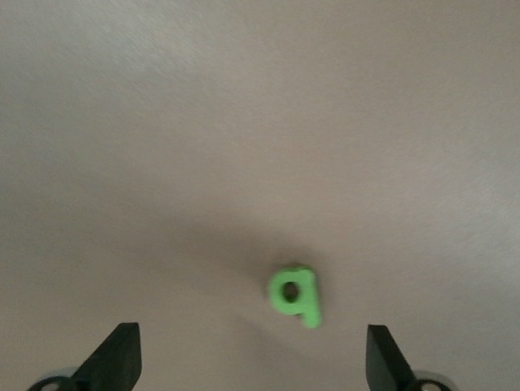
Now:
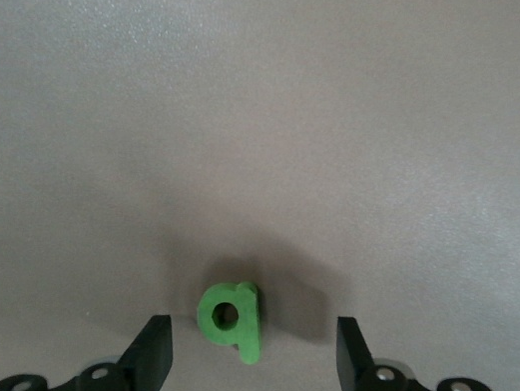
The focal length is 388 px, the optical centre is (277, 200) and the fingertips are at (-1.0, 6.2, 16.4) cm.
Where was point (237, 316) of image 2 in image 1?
[299, 292]
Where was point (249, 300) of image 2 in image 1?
[309, 278]
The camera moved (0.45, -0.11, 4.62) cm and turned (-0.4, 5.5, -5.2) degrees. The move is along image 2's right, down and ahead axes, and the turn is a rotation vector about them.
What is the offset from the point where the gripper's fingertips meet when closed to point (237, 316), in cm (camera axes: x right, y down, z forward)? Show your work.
Match in image 1: (299, 292)
Lens distortion: small
Corrected for the turn = (299, 292) rotated by (0.4, -5.5, 5.2) degrees = (253, 289)
Parallax in y = 289 - 316 = -27 px
Pixels from centre = 289 - 200 = 89 px
Depth = (focal length * move down - pixels from centre * move ahead) / parallax = (388 * (-0.11) - 89 * 4.62) / (-27) = (-42.68 - 411.18) / (-27) = -453.86 / (-27) = 16.8 cm
Right of the camera = (x - centre x) * depth / focal length = (237 - 277) * 16.8 / 388 = -1.7 cm
Down from the camera = (y - centre y) * depth / focal length = (316 - 200) * 16.8 / 388 = 5.0 cm
From the fingertips = (right, down, depth) - fingertips = (-1.7, 5.0, 16.8) - (-1.0, 6.2, 16.4) = (-0.7, -1.2, 0.4) cm
Between the fingers? maybe
